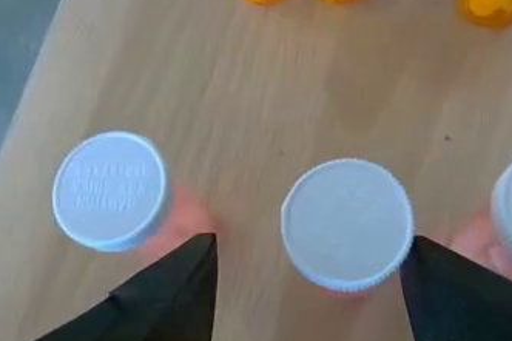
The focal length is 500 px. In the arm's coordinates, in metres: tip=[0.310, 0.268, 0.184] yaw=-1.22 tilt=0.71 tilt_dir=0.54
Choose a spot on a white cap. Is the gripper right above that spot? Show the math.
White cap: at (347, 215)
Spot straight below the gripper: (319, 259)
Offset right in the picture ~ 0.007 m
Offset up in the picture ~ 0.006 m
Picture right, in the arm's axes = (cos(yaw), sin(yaw)) = (cos(-1.22), sin(-1.22)) = (0.344, -0.939)
Picture up, in the arm's axes = (-sin(yaw), cos(yaw)) = (0.939, 0.344)
Move = offset right * picture right + offset up * picture up = 0.007 * (0.344, -0.939) + 0.006 * (0.939, 0.344) = (0.008, -0.005) m
Goal = tip + move = (0.310, 0.268) + (0.008, -0.005) = (0.318, 0.263) m
Distance to move = sqrt(0.008**2 + (-0.005)**2) = 0.009 m
Lined up (within 0.02 m)? 0.009 < 0.02, so yes
